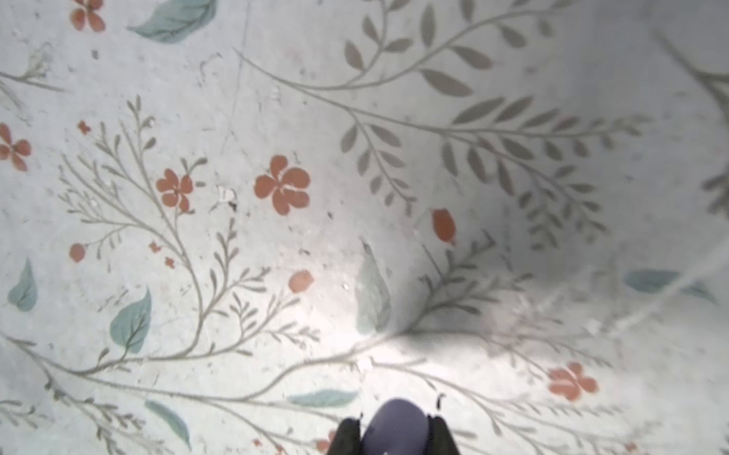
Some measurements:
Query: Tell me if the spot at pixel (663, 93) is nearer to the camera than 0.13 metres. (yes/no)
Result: Yes.
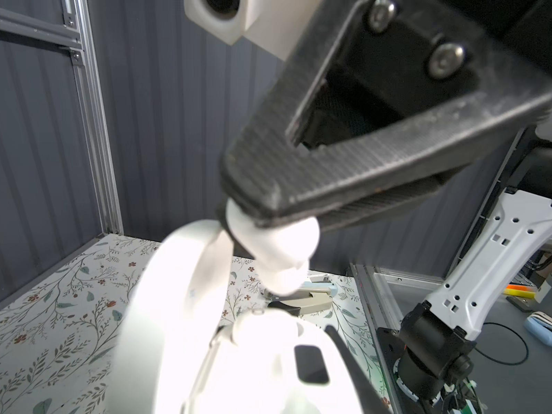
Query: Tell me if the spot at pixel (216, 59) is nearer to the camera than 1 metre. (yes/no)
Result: Yes.
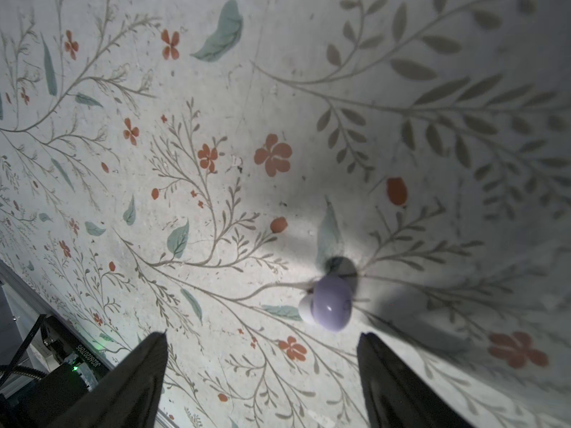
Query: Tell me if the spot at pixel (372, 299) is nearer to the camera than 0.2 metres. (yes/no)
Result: Yes.
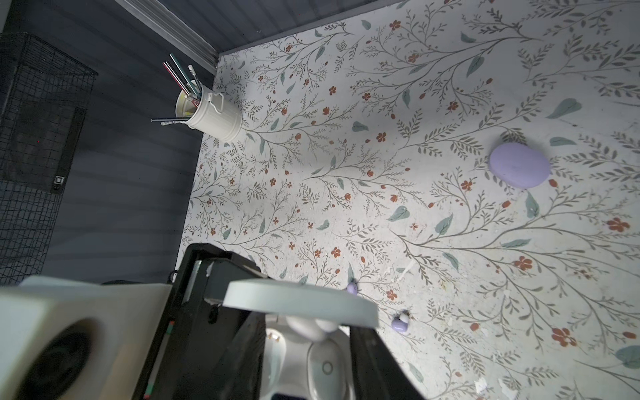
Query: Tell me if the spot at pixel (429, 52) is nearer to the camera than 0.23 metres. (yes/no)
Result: No.
